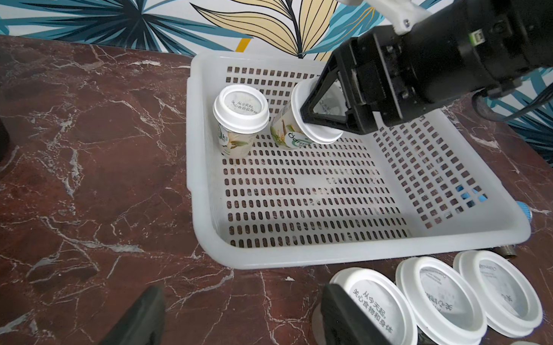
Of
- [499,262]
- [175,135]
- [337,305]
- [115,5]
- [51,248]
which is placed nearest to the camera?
[337,305]

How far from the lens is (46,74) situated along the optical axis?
342 mm

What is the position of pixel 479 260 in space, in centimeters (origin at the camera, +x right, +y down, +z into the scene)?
(19.7, 8.0, 29.0)

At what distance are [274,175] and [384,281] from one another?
0.580 ft

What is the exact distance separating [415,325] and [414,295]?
24mm

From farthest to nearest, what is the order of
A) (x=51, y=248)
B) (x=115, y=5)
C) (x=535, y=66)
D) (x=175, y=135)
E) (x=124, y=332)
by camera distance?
(x=115, y=5) → (x=175, y=135) → (x=51, y=248) → (x=535, y=66) → (x=124, y=332)

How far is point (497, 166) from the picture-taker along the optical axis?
562 millimetres

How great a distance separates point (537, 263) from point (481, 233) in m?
0.256

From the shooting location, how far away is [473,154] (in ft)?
1.168

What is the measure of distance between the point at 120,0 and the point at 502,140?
2.723 feet

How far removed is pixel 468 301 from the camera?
263 mm

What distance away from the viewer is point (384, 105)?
0.194 m

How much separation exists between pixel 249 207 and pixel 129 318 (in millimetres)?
252

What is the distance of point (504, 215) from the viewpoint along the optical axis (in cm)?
31.6

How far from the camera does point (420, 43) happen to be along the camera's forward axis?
0.184 meters

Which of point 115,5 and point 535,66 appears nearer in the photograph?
point 535,66

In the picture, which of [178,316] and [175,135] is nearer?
[178,316]

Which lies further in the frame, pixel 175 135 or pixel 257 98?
pixel 175 135

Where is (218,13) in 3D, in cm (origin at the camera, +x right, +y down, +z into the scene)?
(-11.5, -29.3, 46.3)

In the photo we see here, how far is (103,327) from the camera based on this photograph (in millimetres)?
218

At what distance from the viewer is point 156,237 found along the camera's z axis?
272 mm

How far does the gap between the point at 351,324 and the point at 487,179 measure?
340 mm

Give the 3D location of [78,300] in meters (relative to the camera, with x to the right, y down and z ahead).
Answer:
(-0.183, 0.111, 0.220)
